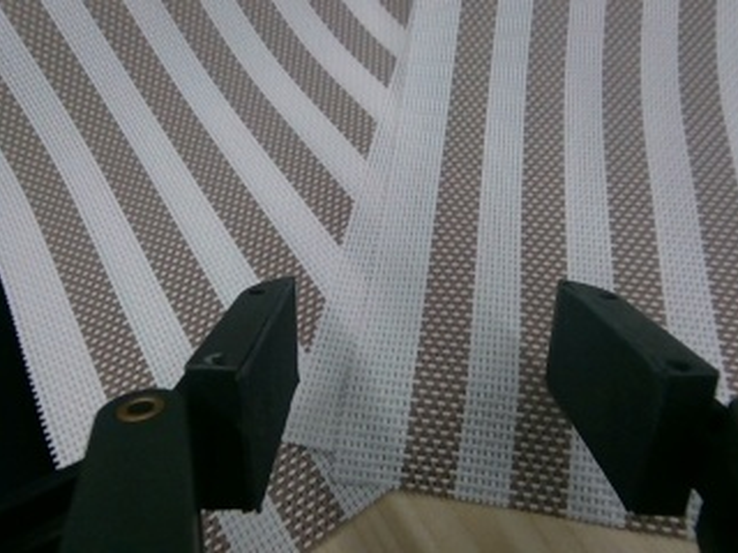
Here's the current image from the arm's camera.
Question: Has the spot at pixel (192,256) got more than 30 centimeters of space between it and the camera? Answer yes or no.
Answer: no

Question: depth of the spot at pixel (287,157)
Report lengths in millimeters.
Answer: about 154 millimeters

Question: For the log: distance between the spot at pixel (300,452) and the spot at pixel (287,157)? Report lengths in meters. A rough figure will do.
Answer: about 0.09 meters

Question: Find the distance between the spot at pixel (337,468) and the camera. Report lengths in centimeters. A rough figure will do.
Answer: about 11 centimeters

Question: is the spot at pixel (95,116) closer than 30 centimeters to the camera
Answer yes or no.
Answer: yes

